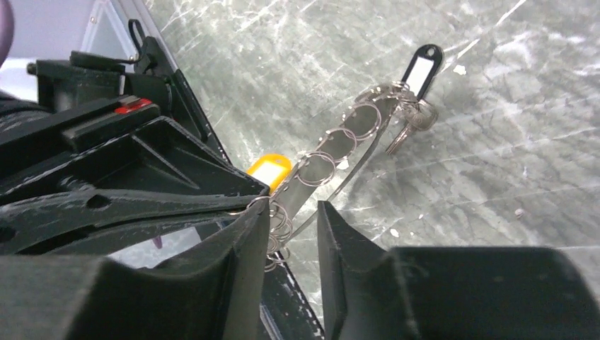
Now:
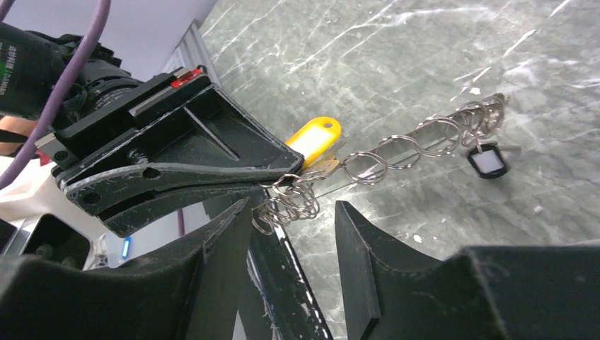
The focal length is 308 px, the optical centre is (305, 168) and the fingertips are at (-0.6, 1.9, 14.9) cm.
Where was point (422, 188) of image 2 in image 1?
[399, 181]
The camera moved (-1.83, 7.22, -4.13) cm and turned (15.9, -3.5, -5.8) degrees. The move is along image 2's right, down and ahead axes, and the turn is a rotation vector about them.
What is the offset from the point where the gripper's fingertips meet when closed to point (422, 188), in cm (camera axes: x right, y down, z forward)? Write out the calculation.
Same point in image 1: (399, 181)
Lens distortion: small
With the camera's turn undone = (399, 181) rotated by (-15.9, 3.5, 5.8) degrees = (420, 283)
Shift in y = 283 − 188 = 95 px
Pixels from centre = 283 − 168 = 115 px
Depth = (focal length × move down − pixels from centre × move ahead) / shift = (308 × 7.22 − 115 × (-4.13)) / 95 = (2223.76 − (-474.95)) / 95 = 2698.71 / 95 = 28.4 cm
Right of the camera = (x − centre x) × depth / focal length = (422 − 305) × 28.4 / 308 = 10.8 cm
Down from the camera = (y − centre y) × depth / focal length = (188 − 168) × 28.4 / 308 = 1.8 cm
From the fingertips = (right, down, depth) − fingertips = (10.8, 1.8, 28.4) − (-0.6, 1.9, 14.9) = (11.4, -0.1, 13.5) cm
Between the fingers? no
